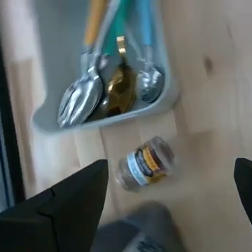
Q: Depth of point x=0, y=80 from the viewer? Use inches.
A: 13.5 inches, roughly.
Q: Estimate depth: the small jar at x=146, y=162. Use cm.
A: Roughly 21.8 centimetres.
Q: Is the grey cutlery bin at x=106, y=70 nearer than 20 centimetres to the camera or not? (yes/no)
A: no
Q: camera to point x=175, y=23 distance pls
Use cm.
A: I'd say 25.0 centimetres.
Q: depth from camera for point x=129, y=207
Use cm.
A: That's 26.6 centimetres.
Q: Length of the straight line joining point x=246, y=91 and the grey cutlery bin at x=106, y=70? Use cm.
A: The distance is about 15.0 centimetres.
